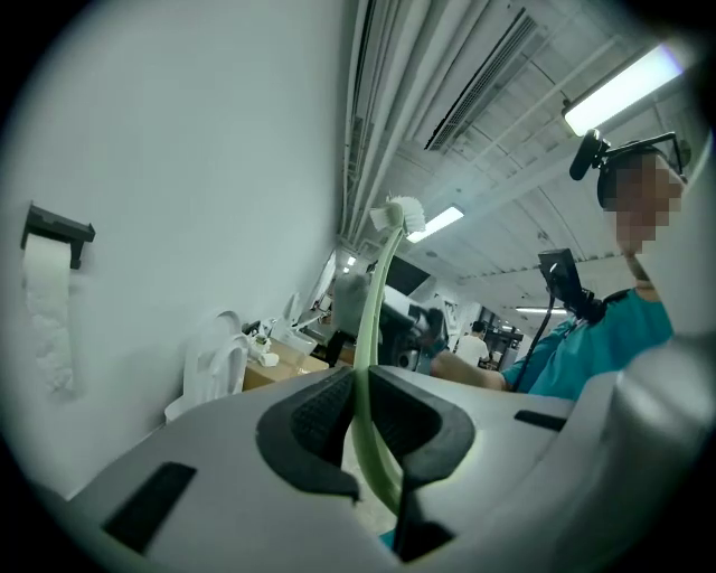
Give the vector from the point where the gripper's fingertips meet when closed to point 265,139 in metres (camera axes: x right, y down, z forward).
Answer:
(-0.440, -0.739, 0.472)

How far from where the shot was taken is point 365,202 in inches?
91.67

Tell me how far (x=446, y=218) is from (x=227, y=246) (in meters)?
2.034

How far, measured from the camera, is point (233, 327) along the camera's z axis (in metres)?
0.677

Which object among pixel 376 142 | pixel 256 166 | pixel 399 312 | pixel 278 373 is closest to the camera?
pixel 399 312

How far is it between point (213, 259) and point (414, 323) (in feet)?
2.941

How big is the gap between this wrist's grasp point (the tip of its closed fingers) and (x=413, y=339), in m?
0.127

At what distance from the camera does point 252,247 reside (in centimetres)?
95.2

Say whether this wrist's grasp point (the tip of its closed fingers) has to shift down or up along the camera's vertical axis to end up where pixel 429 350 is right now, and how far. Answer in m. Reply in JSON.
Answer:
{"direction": "down", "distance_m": 0.037}

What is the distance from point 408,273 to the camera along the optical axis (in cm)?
379.7

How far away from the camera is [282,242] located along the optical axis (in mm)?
1337

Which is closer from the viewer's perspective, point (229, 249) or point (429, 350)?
point (429, 350)

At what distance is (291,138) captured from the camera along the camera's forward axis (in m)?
0.740

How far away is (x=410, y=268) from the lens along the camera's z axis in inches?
149.85

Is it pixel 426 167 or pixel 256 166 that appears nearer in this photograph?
pixel 256 166

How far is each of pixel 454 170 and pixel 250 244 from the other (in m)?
1.973

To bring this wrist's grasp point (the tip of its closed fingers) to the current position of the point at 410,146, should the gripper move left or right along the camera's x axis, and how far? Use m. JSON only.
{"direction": "right", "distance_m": 0.509}

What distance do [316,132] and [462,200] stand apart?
176.2 centimetres

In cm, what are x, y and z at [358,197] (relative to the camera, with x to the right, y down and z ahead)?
(0.1, -121.0, 215.6)

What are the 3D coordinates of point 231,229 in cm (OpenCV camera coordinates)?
(-62.5, -27.6, 69.4)

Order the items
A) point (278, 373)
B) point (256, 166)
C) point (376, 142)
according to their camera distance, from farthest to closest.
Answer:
point (376, 142) → point (278, 373) → point (256, 166)

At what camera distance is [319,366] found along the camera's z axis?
125.5 cm

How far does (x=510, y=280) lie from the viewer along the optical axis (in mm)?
2483

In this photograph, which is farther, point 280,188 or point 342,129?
point 342,129

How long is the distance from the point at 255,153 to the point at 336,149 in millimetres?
1122

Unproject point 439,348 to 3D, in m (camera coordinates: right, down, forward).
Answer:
(0.113, 0.088, 0.217)

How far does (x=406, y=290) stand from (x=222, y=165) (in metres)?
3.727
